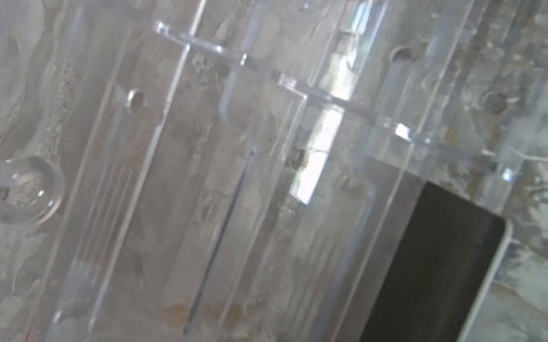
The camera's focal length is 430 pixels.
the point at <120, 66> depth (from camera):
20 cm
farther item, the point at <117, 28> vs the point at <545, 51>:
the point at <117, 28>
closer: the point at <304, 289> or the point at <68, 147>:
the point at <304, 289>
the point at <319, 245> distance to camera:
16 cm
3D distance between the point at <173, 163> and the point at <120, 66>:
5 cm
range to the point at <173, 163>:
18 cm
